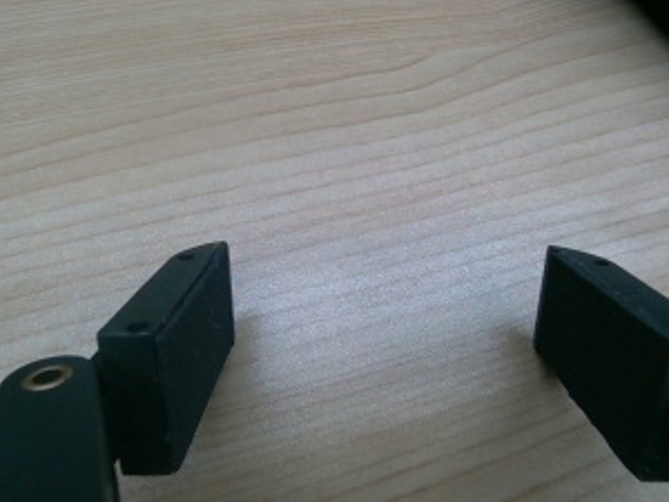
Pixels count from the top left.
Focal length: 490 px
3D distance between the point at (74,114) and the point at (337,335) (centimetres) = 10.2
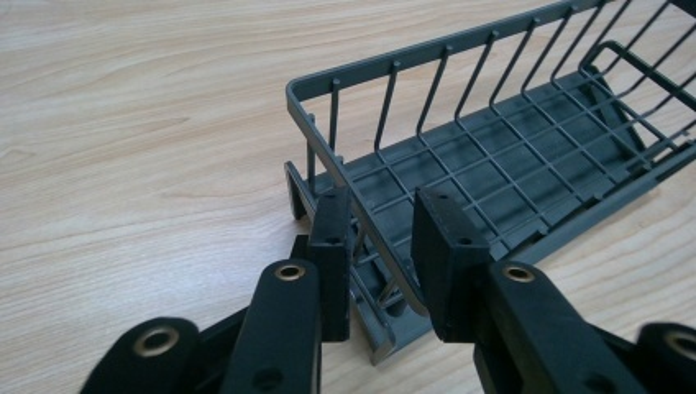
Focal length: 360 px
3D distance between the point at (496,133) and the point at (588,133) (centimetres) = 7.0
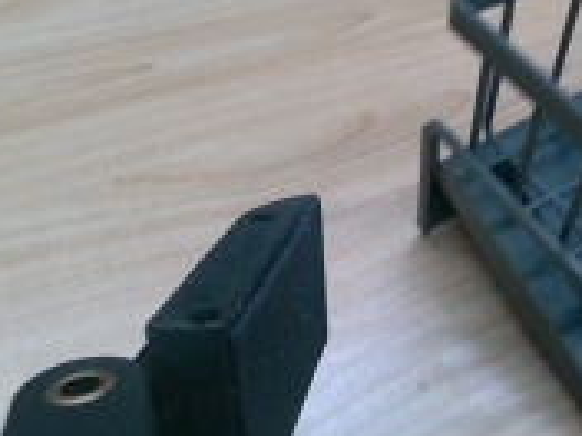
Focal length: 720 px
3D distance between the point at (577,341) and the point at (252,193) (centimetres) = 12.9
